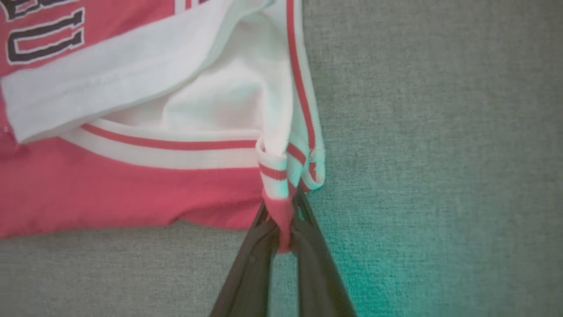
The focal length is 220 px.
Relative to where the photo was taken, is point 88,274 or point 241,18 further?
point 88,274

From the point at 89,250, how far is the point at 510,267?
8.61 inches

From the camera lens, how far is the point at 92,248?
0.123 m

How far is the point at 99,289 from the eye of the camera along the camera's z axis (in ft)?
0.406

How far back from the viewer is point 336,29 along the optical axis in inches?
4.19

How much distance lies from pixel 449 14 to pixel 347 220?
0.366ft

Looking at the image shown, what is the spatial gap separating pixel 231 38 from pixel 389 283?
5.19 inches

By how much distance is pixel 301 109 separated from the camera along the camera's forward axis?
3.96 inches

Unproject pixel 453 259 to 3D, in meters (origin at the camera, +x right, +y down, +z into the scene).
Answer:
(0.079, 0.038, 0.097)

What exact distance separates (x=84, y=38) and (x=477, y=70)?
8.09 inches

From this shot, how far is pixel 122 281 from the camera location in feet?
0.398

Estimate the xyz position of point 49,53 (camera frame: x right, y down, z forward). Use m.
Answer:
(-0.138, -0.073, 0.120)

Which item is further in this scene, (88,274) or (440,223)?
(88,274)

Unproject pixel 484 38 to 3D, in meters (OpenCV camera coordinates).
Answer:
(0.096, -0.065, 0.098)

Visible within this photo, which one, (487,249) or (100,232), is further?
(100,232)

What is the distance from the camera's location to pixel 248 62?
0.092 meters

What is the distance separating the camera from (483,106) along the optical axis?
9.6 cm

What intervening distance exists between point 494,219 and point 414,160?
0.044m

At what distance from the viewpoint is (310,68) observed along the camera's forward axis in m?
0.107

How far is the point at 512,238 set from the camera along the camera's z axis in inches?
3.67

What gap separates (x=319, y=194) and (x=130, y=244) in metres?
0.108
